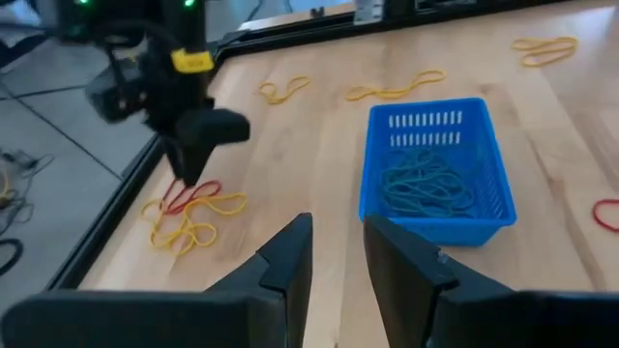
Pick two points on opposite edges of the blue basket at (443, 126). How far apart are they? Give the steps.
Real span: about 11.2 cm
Edges: (363, 181), (504, 169)
Apparent span = sqrt((504 - 363)^2 + (181 - 169)^2) = 142 px
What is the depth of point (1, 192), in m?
2.307
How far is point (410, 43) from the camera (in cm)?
52.6
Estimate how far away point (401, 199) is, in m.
0.301
